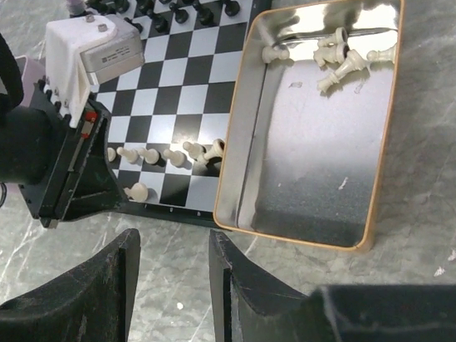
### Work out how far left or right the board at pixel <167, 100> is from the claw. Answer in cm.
left 1.7 cm

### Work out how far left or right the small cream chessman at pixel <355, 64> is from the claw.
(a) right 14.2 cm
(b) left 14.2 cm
a

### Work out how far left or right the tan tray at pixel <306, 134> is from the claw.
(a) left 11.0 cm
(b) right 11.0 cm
b

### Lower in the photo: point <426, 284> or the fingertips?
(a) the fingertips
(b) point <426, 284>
b

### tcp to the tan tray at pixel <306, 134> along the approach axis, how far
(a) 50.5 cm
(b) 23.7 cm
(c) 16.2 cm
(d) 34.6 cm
c

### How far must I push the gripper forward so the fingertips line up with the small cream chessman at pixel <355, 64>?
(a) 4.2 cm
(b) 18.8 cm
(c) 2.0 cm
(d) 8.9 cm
b

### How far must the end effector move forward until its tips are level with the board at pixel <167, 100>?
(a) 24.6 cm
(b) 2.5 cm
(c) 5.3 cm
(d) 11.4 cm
a

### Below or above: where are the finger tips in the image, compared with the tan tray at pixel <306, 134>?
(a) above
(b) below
b

